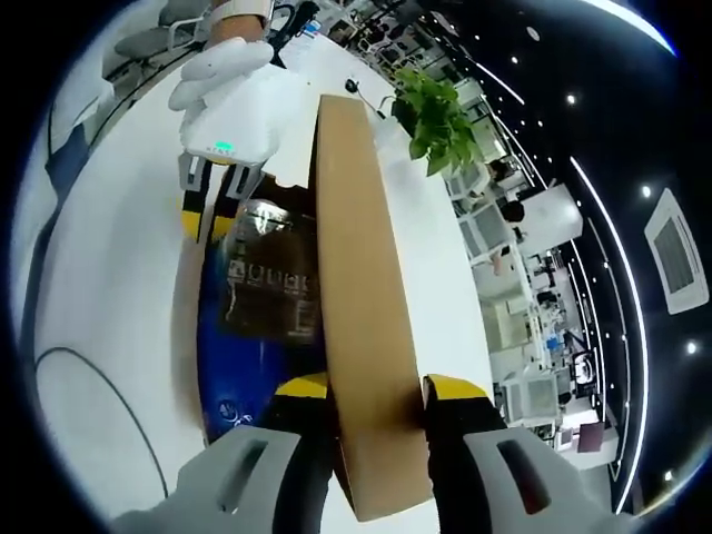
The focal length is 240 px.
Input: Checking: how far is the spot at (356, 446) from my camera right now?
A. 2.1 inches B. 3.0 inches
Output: B
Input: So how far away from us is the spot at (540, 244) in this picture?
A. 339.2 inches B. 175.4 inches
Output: B
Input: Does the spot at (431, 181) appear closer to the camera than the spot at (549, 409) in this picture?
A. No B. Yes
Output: B
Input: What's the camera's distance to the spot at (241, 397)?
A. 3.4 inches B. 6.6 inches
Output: B
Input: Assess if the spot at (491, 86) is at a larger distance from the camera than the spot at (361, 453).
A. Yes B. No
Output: A
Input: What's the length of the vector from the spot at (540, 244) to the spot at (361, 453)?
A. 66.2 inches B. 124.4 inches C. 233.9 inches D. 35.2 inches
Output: C
